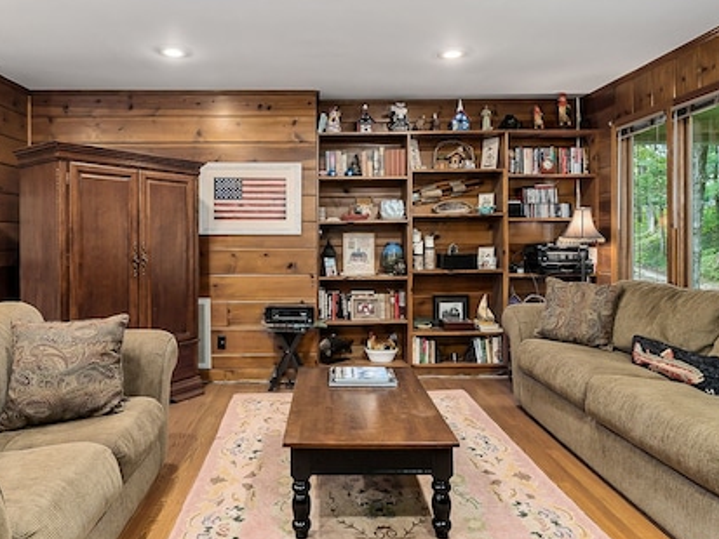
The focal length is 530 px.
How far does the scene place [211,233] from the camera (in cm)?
430

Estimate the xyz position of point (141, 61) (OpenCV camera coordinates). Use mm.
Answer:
(-1473, -1407, 3438)

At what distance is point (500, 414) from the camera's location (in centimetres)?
368

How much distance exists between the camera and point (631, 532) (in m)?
2.28

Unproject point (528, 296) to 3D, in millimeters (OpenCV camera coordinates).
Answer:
(1452, 221, 4776)

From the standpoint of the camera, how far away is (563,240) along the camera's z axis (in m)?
4.24

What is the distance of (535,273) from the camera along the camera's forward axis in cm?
463

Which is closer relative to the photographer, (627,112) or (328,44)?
(328,44)

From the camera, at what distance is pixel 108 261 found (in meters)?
3.54

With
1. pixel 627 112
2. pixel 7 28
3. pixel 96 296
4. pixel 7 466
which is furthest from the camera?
pixel 627 112

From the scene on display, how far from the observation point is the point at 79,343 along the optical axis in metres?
2.18

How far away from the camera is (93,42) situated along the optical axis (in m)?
3.07

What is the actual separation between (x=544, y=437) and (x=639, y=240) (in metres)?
1.87

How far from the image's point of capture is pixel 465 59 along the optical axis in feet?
11.8

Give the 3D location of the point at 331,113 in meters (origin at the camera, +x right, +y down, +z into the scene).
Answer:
(-0.24, -1.31, 4.41)

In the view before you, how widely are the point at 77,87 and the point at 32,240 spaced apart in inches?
54.7

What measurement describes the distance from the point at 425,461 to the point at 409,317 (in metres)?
2.45

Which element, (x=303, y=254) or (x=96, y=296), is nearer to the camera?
(x=96, y=296)

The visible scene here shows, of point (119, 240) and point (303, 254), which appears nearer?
point (119, 240)

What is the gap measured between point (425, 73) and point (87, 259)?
8.88 feet

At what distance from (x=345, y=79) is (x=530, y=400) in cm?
261

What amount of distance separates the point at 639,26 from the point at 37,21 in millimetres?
3384

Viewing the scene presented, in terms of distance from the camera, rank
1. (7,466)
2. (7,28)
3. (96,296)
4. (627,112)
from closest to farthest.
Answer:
(7,466) < (7,28) < (96,296) < (627,112)
